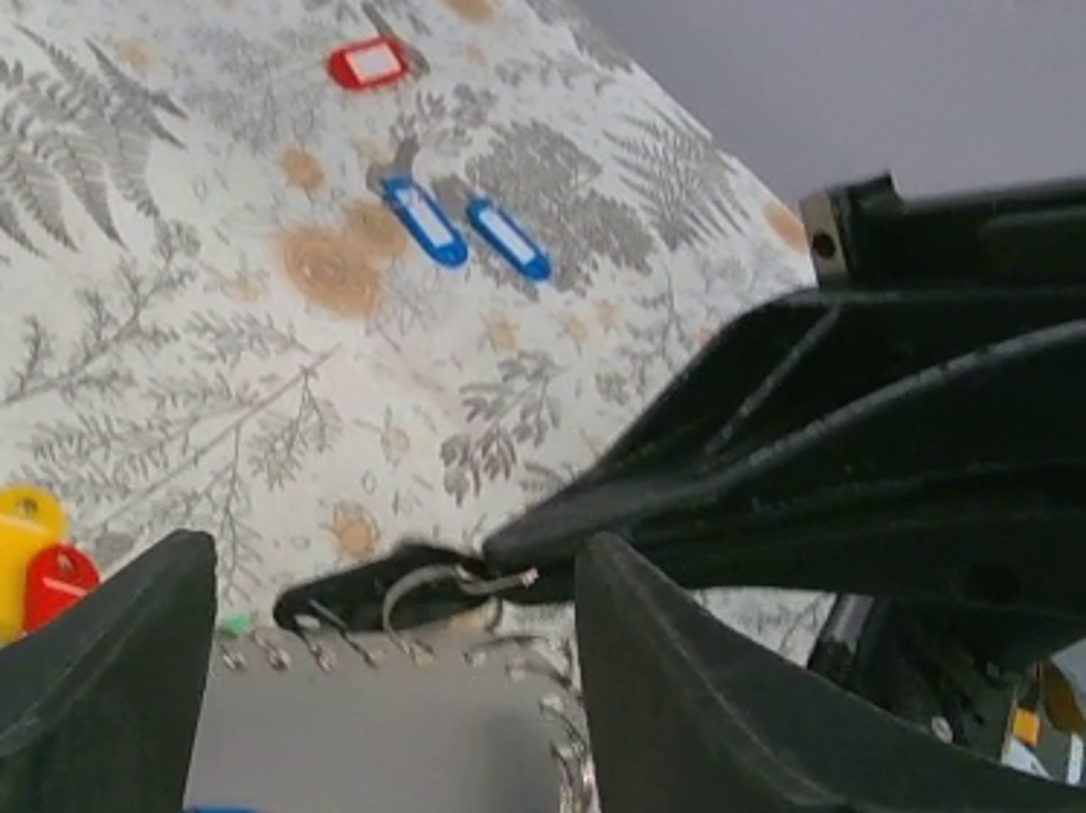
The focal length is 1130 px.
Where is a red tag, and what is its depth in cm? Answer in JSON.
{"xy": [56, 570], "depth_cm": 28.4}
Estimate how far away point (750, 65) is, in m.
0.728
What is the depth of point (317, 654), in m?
0.205
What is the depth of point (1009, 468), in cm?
16.6
